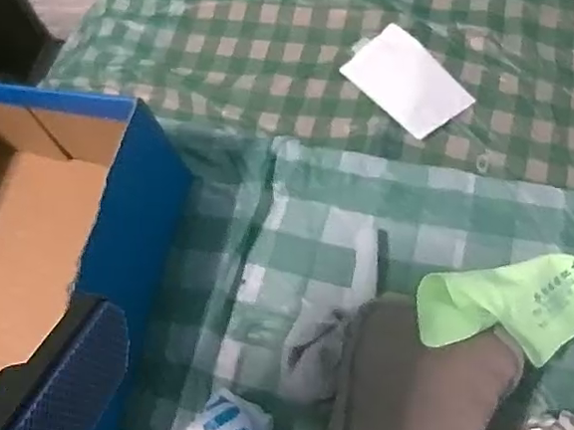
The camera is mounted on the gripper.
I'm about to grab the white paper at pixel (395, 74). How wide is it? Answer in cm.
Roughly 11.2 cm.
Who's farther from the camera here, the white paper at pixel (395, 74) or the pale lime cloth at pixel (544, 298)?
The white paper.
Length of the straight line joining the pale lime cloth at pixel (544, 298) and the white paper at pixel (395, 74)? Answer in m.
Roughly 0.582 m.
